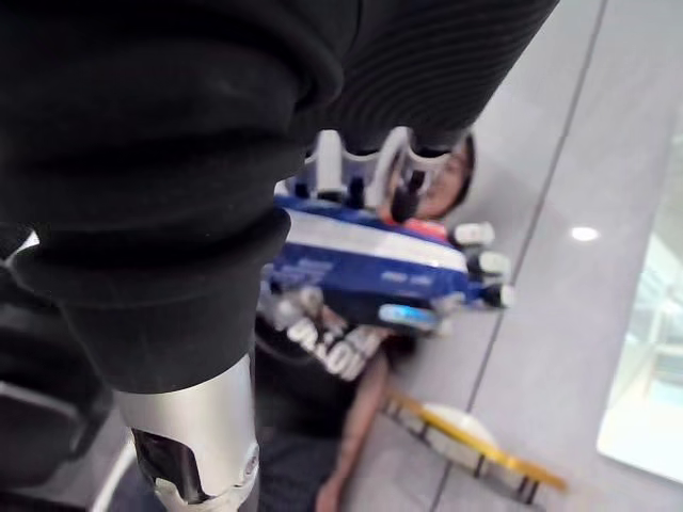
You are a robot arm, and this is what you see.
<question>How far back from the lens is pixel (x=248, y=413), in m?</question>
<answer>0.163 meters.</answer>
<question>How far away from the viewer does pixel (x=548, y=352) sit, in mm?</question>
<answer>541 millimeters.</answer>
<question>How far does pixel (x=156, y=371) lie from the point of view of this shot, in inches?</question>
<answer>5.4 inches.</answer>
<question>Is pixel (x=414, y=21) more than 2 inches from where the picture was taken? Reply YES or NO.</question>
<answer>YES.</answer>
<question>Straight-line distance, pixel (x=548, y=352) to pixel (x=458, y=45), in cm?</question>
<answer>60.3 centimeters.</answer>
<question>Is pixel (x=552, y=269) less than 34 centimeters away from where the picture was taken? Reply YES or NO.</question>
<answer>NO.</answer>
